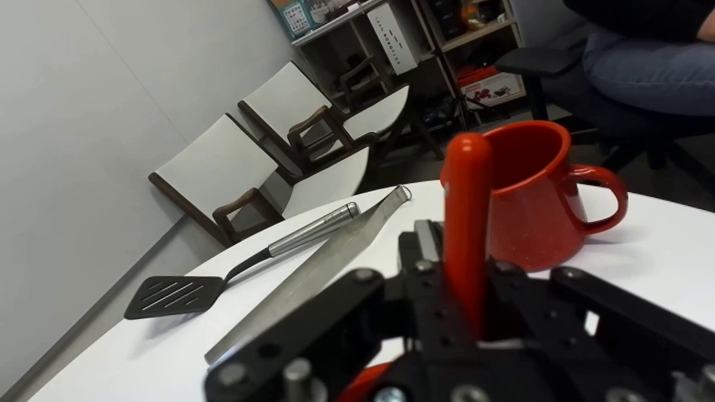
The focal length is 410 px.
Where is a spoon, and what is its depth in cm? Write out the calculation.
Position in the image: (466, 229)
Endpoints: (443, 236), (486, 236)
Span in the image = 486 - 443 = 43 px
Real span ≈ 1.2 cm
Distance = focal length * real span / span in the image = 410 * 1.2 / 43 = 11.4 cm
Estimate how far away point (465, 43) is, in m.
2.142
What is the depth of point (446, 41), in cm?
220.2
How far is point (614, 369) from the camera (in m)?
0.079
